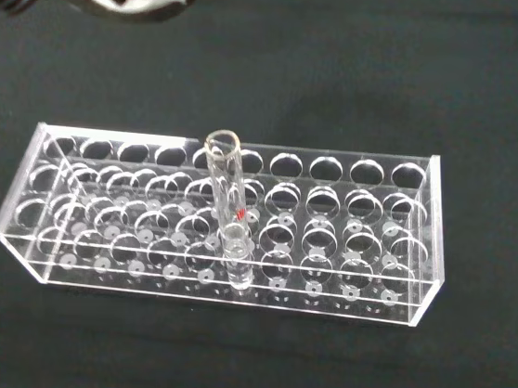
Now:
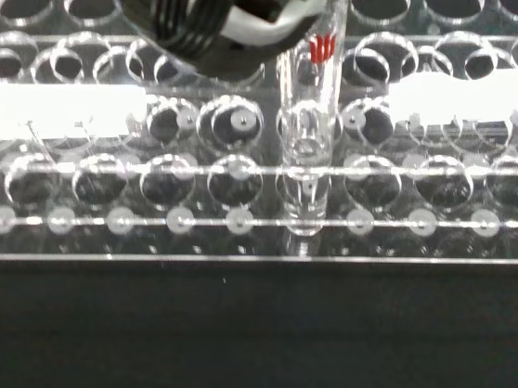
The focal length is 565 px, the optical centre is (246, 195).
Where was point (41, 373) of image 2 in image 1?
[81, 355]
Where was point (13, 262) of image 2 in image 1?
[72, 289]
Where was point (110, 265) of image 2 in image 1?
[127, 294]
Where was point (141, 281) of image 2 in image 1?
[144, 307]
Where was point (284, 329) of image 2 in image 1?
[222, 343]
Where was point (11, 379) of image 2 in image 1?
[65, 356]
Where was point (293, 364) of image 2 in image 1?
[224, 364]
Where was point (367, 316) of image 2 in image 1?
[271, 341]
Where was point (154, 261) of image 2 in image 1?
[153, 294]
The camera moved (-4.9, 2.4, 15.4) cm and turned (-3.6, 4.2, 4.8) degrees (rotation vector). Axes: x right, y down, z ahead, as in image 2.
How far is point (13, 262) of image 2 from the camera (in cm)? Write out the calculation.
Match in image 1: (72, 289)
Lens distortion: small
With the camera's turn undone = (72, 289) rotated by (3.6, -4.2, -4.8) degrees = (35, 271)
Shift in x = 35 - 13 = 22 px
Pixels from centre = 35 - 246 = -211 px
Depth = (focal length * move right - pixels from centre * move ahead) / shift = (565 * (-4.9) - (-211) * 15.4) / 22 = (-2768.5 - (-3249.4)) / 22 = 480.9 / 22 = 21.9 cm
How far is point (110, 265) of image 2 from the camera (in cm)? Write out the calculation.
Match in image 1: (127, 294)
Lens distortion: small
With the camera's turn undone = (127, 294) rotated by (3.6, -4.2, -4.8) degrees = (92, 271)
Shift in x = 92 - 110 = -18 px
Pixels from centre = 92 - 246 = -154 px
Depth = (focal length * move right - pixels from centre * move ahead) / shift = (565 * (-4.9) - (-154) * 15.4) / (-18) = (-2768.5 - (-2371.6)) / (-18) = -396.9 / (-18) = 22.0 cm
